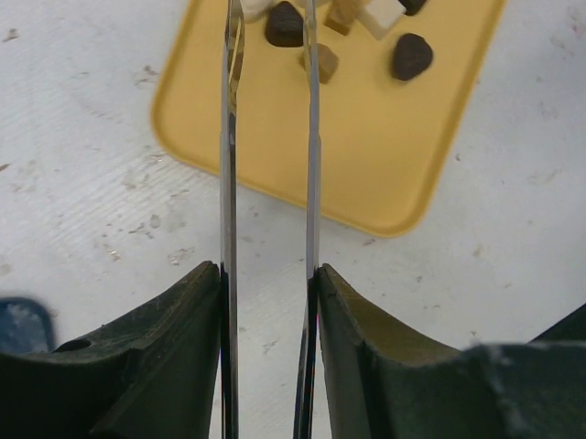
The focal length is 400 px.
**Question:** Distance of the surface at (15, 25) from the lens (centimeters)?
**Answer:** Depth: 26.7 centimeters.

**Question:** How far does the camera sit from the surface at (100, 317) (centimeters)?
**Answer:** Estimated at 29.0 centimeters.

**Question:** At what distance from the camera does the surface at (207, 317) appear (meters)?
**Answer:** Around 0.114 meters.

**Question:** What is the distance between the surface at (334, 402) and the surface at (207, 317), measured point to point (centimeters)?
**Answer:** It comes to 4.3 centimeters.

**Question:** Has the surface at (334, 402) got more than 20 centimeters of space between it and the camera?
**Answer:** No

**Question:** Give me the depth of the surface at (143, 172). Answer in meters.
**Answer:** About 0.289 meters from the camera.

